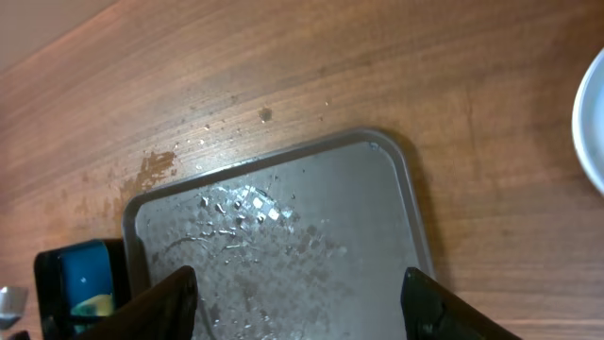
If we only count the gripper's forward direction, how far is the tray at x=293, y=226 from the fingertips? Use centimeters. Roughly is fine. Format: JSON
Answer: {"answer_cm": 22}
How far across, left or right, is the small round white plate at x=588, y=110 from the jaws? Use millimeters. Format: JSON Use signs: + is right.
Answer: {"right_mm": 229}
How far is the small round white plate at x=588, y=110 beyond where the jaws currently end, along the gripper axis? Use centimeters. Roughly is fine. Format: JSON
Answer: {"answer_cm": 17}
